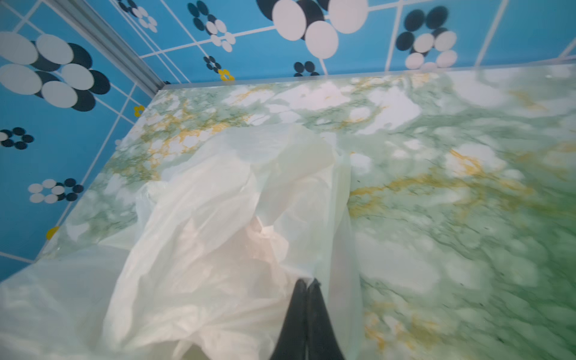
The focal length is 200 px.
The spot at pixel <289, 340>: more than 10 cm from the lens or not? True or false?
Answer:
false
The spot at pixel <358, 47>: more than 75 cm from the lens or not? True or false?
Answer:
false
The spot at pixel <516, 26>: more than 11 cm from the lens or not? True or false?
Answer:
true
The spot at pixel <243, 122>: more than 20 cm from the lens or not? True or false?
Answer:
true
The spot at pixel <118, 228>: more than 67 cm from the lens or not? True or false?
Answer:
false
